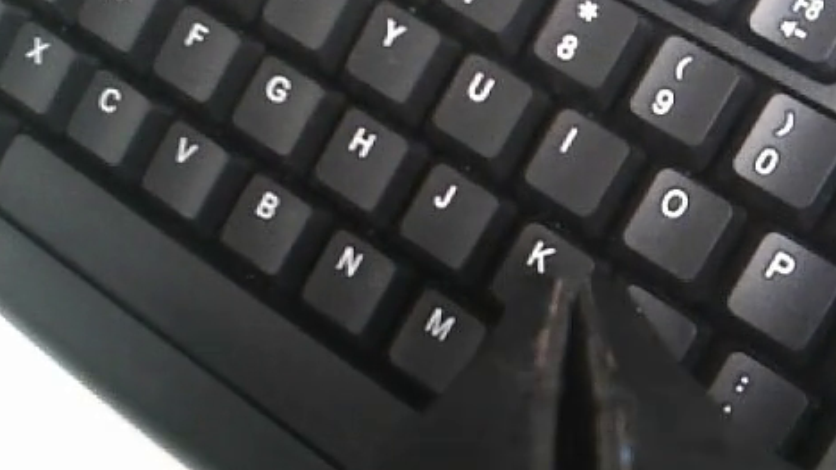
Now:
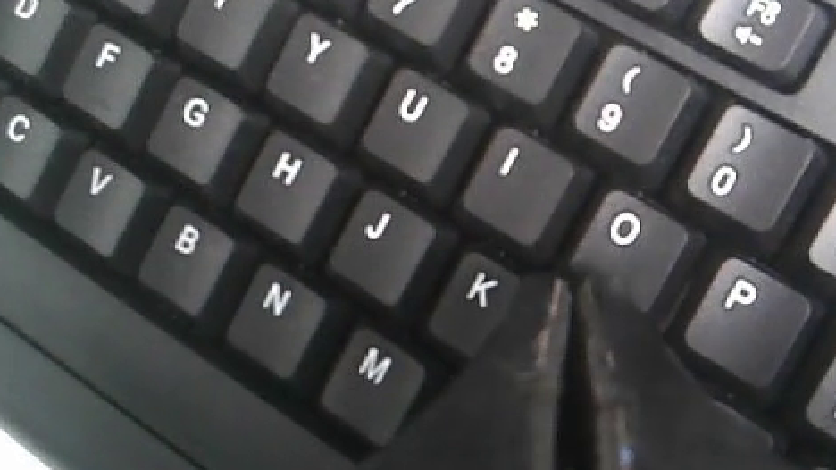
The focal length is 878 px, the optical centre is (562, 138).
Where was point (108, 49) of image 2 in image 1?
[196, 29]
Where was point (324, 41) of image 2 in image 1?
[399, 27]
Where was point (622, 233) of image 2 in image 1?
[672, 207]
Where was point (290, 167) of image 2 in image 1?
[365, 141]
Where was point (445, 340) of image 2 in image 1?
[506, 302]
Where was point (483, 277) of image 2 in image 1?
[541, 245]
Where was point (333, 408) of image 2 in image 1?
[399, 362]
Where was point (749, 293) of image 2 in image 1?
[787, 264]
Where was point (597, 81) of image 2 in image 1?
[652, 68]
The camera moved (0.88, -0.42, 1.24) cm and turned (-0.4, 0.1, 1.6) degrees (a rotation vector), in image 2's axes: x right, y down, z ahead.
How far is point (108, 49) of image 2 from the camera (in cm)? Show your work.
Same point in image 1: (196, 29)
Lens distortion: small
With the camera's turn undone = (196, 29) rotated by (0.4, -0.1, -1.6) degrees = (191, 33)
Parallax in x = 191 - 108 = 83 px
Pixels from centre = 191 - 562 = -371 px
Depth = (focal length · move right - pixels from centre · move ahead) / parallax = (878 · 0.88 - (-371) · 1.24) / 83 = (772.64 - (-460.04)) / 83 = 1232.68 / 83 = 14.9 cm
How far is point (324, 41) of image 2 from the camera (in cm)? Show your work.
Same point in image 1: (399, 27)
Lens distortion: small
With the camera's turn undone = (399, 27) rotated by (0.4, -0.1, -1.6) degrees = (394, 25)
Parallax in x = 394 - 324 = 70 px
Pixels from centre = 394 - 562 = -168 px
Depth = (focal length · move right - pixels from centre · move ahead) / parallax = (878 · 0.88 - (-168) · 1.24) / 70 = (772.64 - (-208.32)) / 70 = 980.96 / 70 = 14.0 cm
